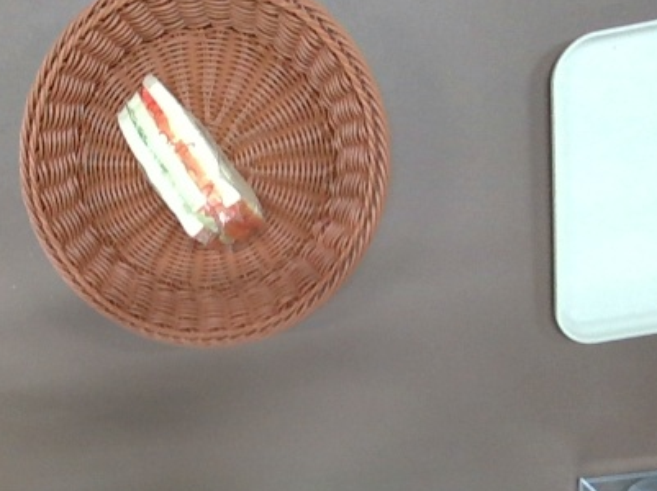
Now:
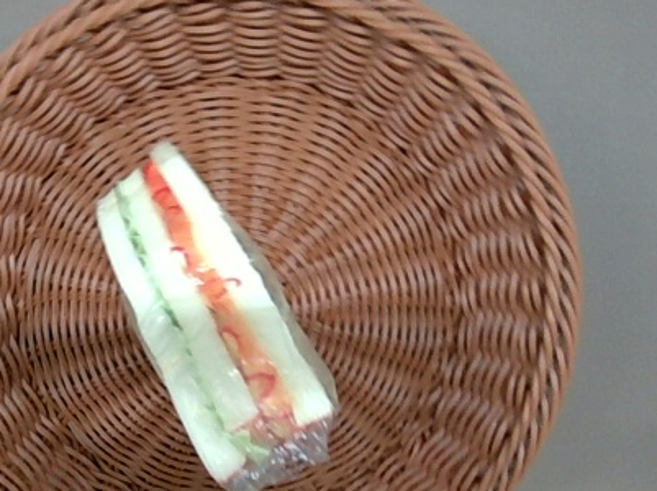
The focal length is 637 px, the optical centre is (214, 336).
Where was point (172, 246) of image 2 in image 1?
[160, 131]
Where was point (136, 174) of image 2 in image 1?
[136, 95]
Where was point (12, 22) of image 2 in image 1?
[53, 14]
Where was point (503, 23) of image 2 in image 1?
out of view
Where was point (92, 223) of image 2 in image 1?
[116, 127]
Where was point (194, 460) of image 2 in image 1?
[193, 260]
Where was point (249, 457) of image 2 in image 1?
[204, 224]
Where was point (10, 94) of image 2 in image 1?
[63, 61]
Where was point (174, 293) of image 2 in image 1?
[163, 155]
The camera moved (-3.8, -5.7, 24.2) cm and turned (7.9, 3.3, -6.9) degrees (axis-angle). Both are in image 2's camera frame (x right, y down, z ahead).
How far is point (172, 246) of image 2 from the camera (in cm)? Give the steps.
Match in image 1: (160, 131)
Lens distortion: small
Corrected for the turn = (160, 131) rotated by (-7.9, -3.3, 6.9) degrees = (145, 216)
Parallax in y = 216 - 246 = -30 px
Pixels from centre = 216 - 336 = -120 px
Depth = (focal length · move down - pixels from centre · move ahead) / parallax = (637 · (-5.7) - (-120) · 24.2) / (-30) = (-3630.9 - (-2904)) / (-30) = -726.9 / (-30) = 24.2 cm
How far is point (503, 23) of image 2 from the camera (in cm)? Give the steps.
Match in image 1: out of view, so can't triangulate
Estimated depth ≈ 30.4 cm
